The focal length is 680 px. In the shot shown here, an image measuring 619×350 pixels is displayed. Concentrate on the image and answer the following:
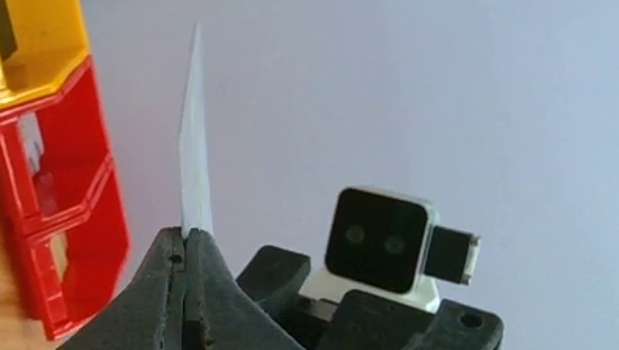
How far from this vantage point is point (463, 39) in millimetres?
882

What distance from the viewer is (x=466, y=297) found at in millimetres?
811

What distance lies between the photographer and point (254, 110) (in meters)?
0.860

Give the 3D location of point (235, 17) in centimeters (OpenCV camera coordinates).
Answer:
(-10.1, -20.9, 89.2)

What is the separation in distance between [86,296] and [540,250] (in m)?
0.510

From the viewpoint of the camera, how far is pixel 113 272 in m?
0.739

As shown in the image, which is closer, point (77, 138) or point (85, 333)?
point (85, 333)

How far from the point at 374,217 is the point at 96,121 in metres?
0.487

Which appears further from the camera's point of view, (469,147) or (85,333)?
(469,147)

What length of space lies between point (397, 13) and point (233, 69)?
22.1 centimetres

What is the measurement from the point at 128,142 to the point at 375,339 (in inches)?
25.92

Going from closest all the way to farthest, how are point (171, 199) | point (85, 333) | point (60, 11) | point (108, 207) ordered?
1. point (85, 333)
2. point (60, 11)
3. point (108, 207)
4. point (171, 199)

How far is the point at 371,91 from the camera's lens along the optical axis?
2.835 feet

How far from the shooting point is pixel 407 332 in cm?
25.3

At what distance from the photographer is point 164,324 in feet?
0.295

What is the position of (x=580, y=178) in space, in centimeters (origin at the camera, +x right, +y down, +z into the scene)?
(30.5, 0.4, 84.1)

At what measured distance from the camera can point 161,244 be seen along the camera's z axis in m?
0.129

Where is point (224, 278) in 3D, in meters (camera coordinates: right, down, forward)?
(-0.014, 0.017, 0.110)

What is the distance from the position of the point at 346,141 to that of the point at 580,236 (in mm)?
281

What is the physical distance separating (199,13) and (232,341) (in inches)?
33.69

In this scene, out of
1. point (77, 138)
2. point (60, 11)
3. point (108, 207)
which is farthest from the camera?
point (108, 207)

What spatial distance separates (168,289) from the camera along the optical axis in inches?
4.07

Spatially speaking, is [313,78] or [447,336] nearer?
[447,336]
